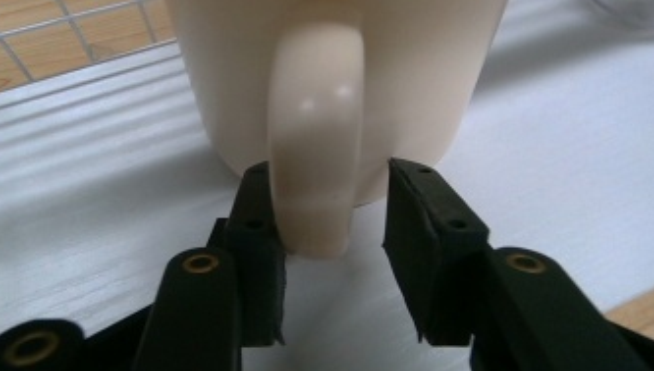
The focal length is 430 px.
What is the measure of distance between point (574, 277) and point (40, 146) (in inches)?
6.96

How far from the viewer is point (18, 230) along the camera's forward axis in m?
0.13

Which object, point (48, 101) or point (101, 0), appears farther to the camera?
point (101, 0)

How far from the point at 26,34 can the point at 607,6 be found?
10.02 inches

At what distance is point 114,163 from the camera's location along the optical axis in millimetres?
140

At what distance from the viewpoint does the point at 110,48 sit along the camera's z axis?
18.0cm

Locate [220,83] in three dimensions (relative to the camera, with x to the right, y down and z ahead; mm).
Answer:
(-26, -25, 101)

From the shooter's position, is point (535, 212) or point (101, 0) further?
point (101, 0)

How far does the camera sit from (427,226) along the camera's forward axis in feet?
0.25

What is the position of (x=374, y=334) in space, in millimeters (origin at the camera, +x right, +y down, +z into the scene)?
(12, 40, 117)

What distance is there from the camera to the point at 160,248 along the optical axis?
12.6cm

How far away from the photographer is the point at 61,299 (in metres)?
0.12

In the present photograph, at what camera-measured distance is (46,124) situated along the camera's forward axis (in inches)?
5.83

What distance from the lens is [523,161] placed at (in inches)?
5.66

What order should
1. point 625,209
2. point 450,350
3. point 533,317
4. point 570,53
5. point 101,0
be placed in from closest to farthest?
point 533,317 → point 450,350 → point 625,209 → point 570,53 → point 101,0

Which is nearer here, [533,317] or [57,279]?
[533,317]

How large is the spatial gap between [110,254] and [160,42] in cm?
9.1

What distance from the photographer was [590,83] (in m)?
0.16

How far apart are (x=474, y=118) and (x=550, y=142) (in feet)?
0.08

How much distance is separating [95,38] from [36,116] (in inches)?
2.28

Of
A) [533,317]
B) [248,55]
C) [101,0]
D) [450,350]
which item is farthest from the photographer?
[101,0]

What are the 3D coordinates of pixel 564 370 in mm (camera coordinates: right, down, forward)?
(26, 20, 49)
